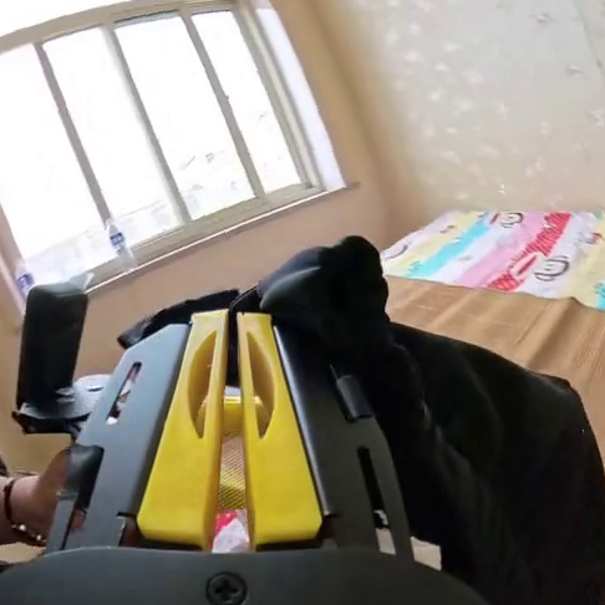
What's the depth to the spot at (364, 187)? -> around 1.99 metres
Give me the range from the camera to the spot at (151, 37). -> around 1.46 metres
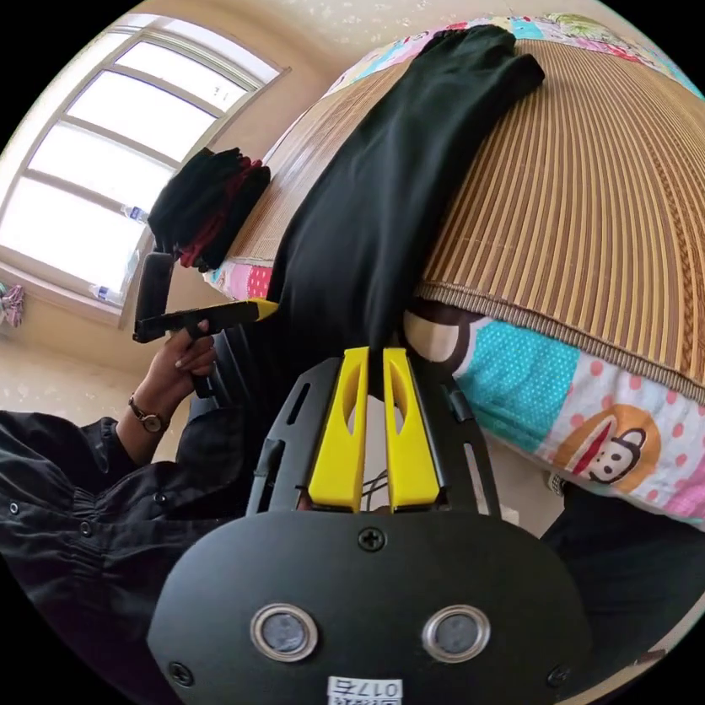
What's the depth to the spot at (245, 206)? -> around 0.54 metres
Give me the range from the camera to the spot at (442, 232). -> around 0.16 metres
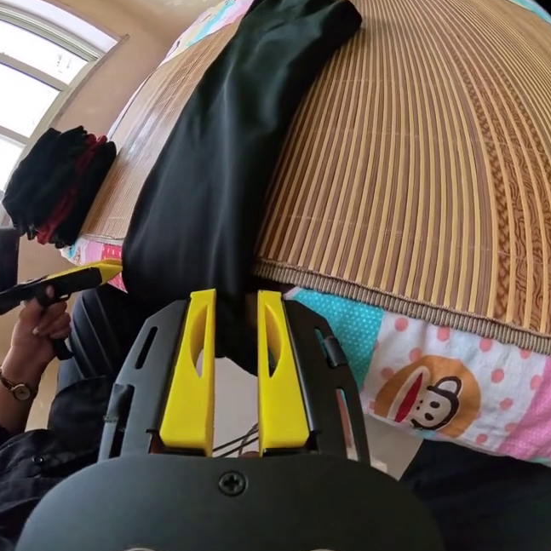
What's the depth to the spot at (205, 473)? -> around 0.04 metres
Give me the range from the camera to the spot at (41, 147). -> around 0.37 metres
